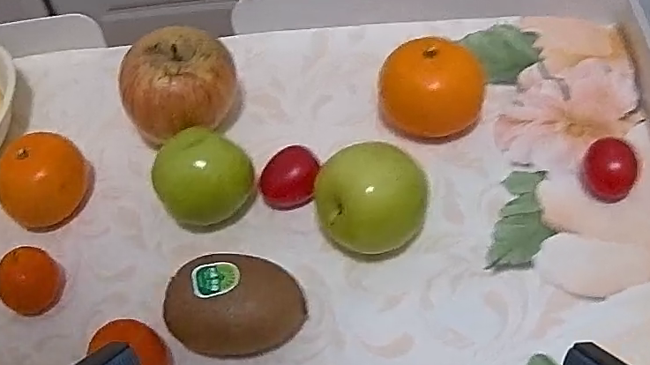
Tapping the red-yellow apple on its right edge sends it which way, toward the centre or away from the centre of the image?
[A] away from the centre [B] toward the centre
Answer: A
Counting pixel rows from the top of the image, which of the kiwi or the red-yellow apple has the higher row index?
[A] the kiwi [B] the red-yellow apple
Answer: A
